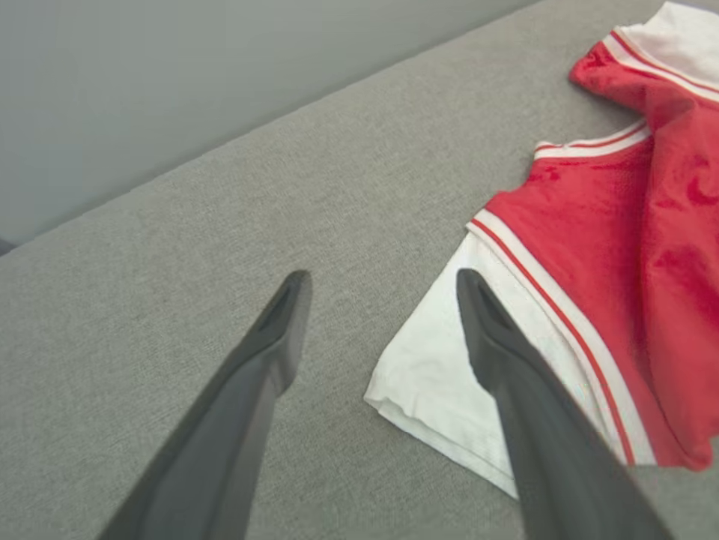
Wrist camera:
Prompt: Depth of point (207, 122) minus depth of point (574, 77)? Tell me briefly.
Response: 219 mm behind.

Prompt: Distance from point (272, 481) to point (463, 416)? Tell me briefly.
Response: Estimated: 107 mm.

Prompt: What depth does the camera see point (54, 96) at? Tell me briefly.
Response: Maybe 384 mm.

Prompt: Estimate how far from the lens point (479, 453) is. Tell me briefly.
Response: Close to 190 mm.

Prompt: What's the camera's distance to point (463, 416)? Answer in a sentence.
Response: I'd estimate 195 mm.

